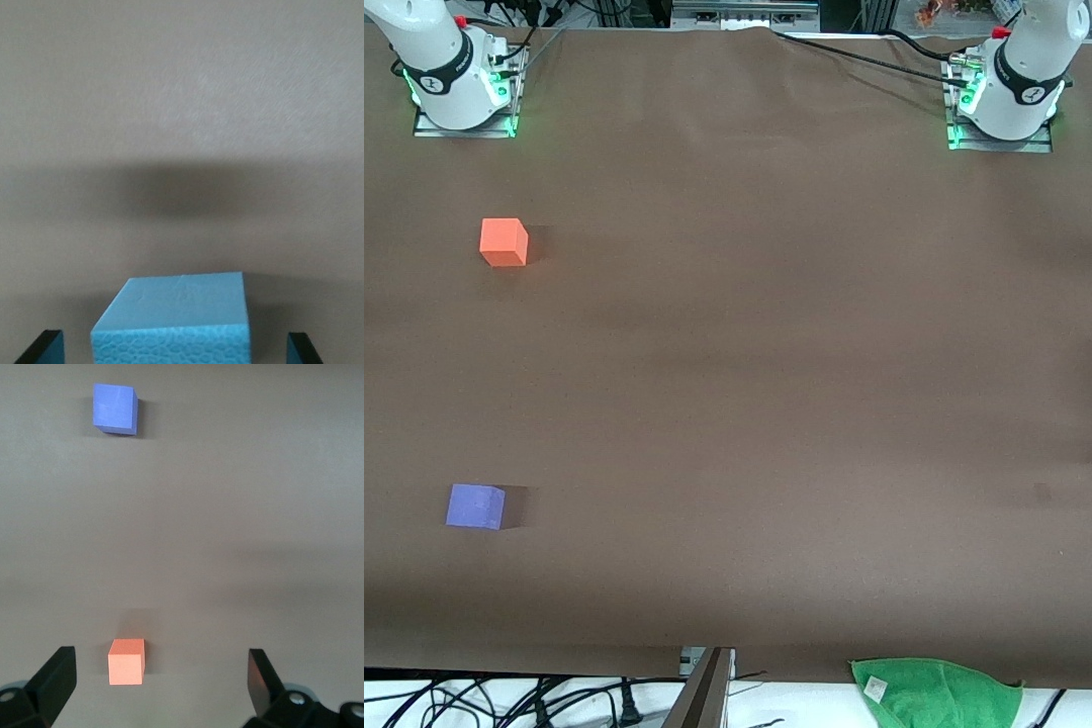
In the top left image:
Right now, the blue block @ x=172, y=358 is 3.0 cm from the gripper tips.
